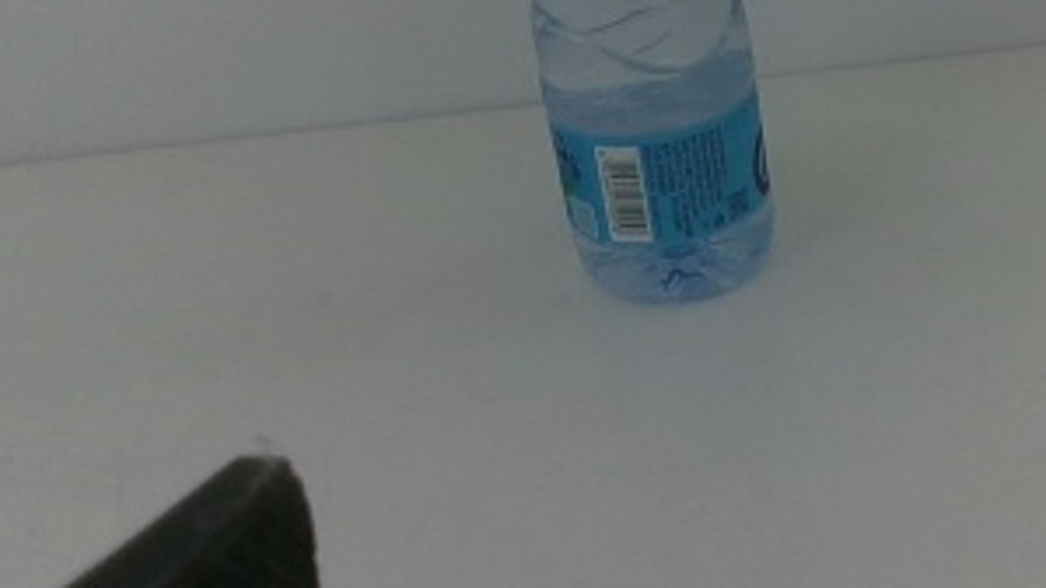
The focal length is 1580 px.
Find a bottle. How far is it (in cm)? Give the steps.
Location: (638, 8)
Endpoints: (538, 43), (742, 10)
Span in the image = sqrt((742 - 538)^2 + (43 - 10)^2) = 207 px
Actual span: about 6.1 cm
Distance from the camera = focal length * actual span / span in the image = 1580 * 6.1 / 207 = 46.6 cm
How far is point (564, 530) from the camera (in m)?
0.40
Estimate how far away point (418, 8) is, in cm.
64.3
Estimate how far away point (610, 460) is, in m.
0.43
